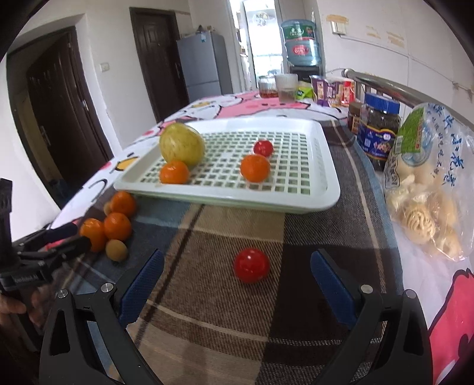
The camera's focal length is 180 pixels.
Set the gripper width for the red tomato at x=251, y=264: how wide is it? Approx. 28 mm.
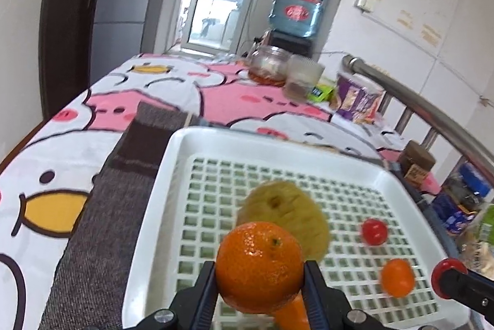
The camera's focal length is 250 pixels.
Set the gripper width for the big orange at x=259, y=265: how wide is it? Approx. 39 mm.
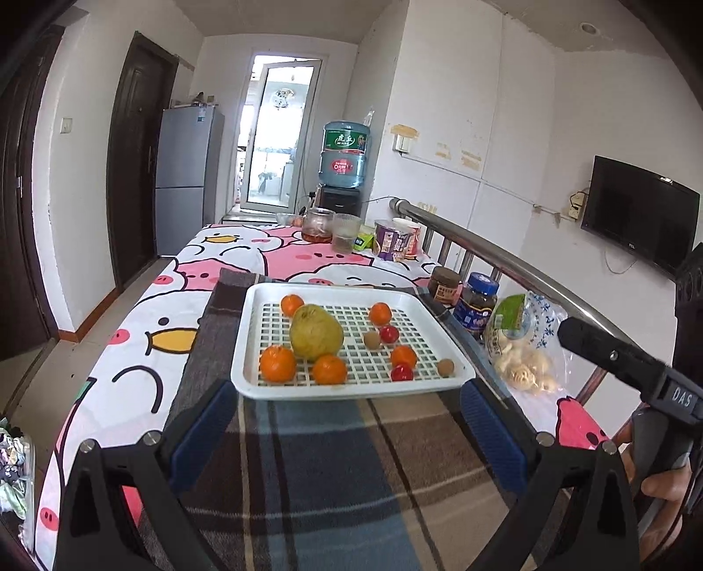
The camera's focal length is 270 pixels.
Set the gripper width for the large yellow-green fruit at x=316, y=332: how wide is it? Approx. 63 mm.
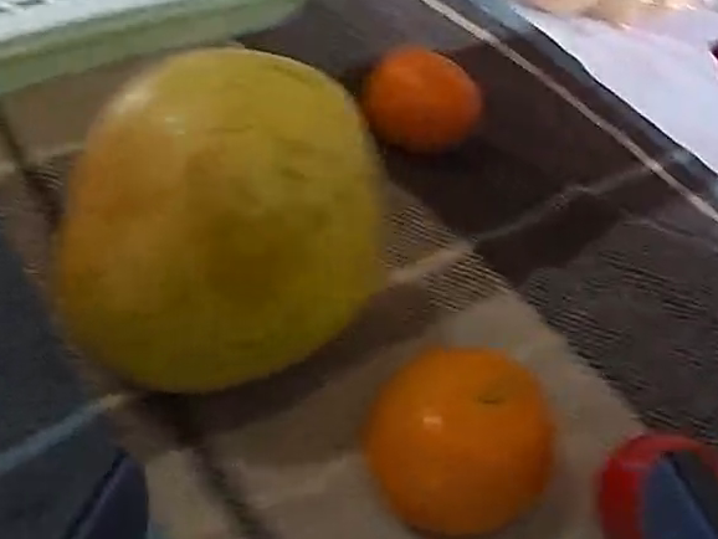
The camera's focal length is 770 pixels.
Set the gripper width for the big yellow-green fruit at x=220, y=242: how wide is it? Approx. 67 mm.
